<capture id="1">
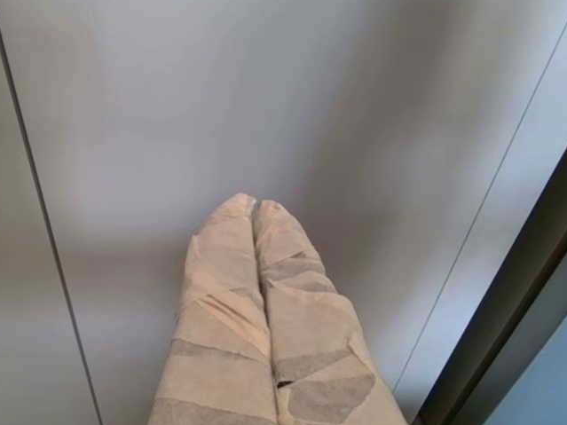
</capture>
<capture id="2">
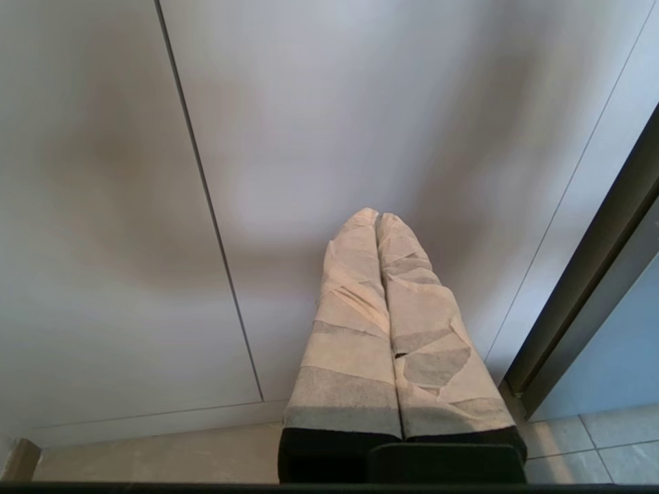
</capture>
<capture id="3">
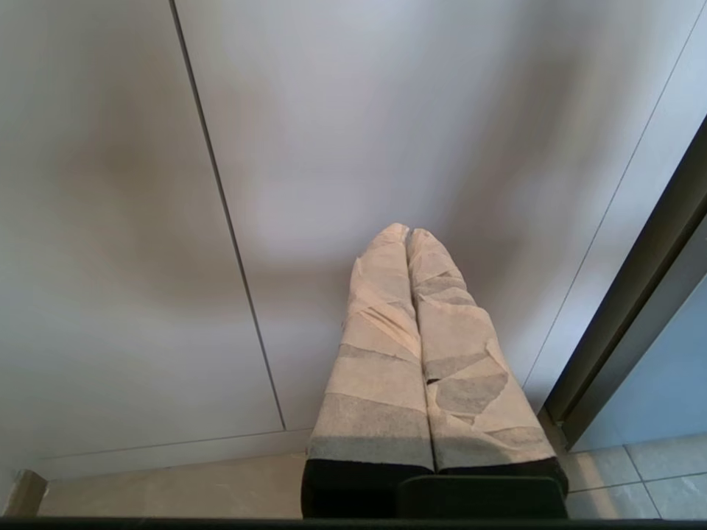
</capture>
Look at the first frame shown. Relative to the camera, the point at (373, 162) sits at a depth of 58.8 cm.
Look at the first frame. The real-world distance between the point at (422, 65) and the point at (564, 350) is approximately 45.7 cm.
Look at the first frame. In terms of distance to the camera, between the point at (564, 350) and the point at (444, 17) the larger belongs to the point at (564, 350).
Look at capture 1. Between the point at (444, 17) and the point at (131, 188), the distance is 29.7 cm.
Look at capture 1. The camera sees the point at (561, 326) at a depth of 73.2 cm.
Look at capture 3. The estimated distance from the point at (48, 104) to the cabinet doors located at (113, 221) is 13.2 cm.
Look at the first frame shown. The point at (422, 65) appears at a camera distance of 52.3 cm.
